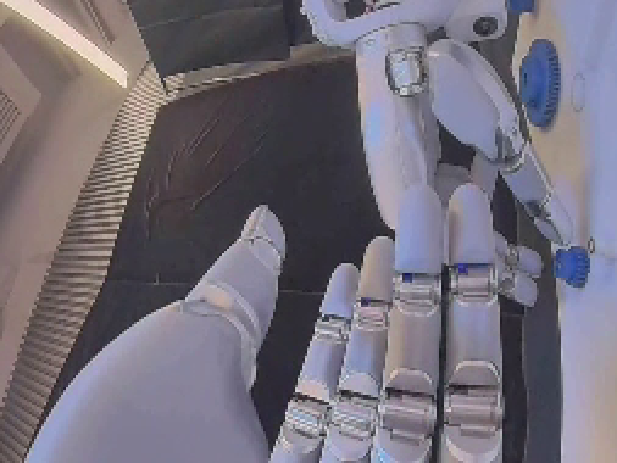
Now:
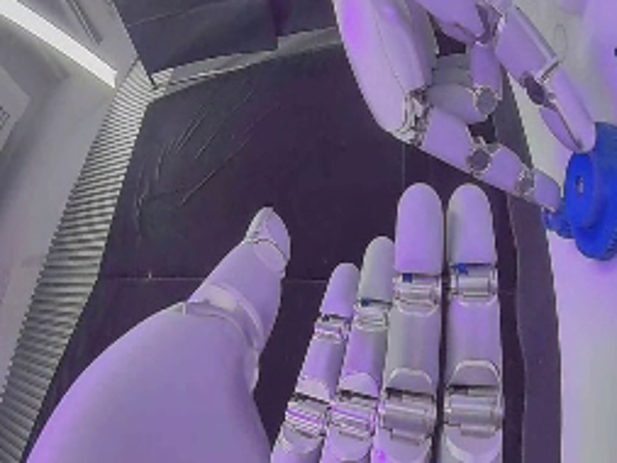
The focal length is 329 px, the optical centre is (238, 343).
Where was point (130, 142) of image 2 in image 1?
[141, 144]
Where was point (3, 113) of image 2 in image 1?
[14, 109]
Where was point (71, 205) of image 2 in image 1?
[81, 205]
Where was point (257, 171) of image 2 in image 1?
[267, 181]
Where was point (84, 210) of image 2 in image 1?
[93, 210]
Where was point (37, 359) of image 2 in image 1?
[43, 357]
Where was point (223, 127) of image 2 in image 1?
[234, 135]
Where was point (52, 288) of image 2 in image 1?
[59, 286]
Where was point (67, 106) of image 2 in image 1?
[78, 104]
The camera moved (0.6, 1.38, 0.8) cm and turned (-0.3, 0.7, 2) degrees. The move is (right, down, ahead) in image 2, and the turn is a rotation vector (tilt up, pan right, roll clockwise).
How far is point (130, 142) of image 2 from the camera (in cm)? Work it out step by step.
In image 1: (141, 144)
Lens distortion: too large to triangulate
Depth by eye ≈ 140.6 cm
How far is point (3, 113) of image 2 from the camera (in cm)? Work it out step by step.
In image 1: (14, 109)
Lens distortion: too large to triangulate
Depth by eye ≈ 171.5 cm
